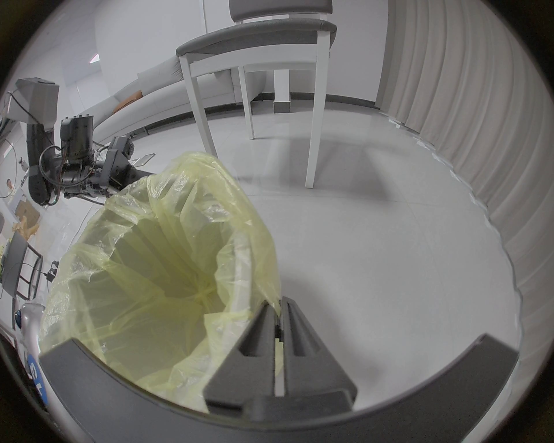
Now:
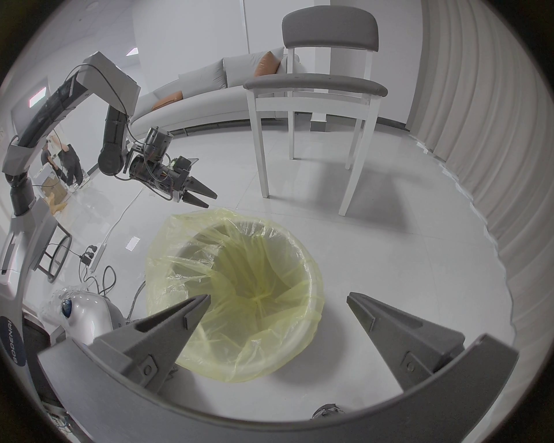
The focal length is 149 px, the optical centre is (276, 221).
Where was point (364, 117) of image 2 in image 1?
[313, 59]
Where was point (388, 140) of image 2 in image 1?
[357, 117]
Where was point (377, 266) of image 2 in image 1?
[359, 241]
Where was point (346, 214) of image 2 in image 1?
[314, 186]
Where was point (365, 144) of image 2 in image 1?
[322, 92]
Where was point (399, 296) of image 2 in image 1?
[392, 275]
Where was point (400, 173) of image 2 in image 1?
[372, 143]
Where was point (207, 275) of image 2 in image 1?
[102, 269]
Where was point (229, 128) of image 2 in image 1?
[190, 121]
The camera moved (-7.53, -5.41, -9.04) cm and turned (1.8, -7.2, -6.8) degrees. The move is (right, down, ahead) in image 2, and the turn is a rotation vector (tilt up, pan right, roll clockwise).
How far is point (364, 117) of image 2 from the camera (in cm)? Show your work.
Match in image 1: (313, 59)
Lens distortion: too large to triangulate
Estimated depth: about 29.2 cm
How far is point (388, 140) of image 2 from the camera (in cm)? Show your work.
Match in image 1: (357, 117)
Lens distortion: too large to triangulate
Estimated depth: about 109.8 cm
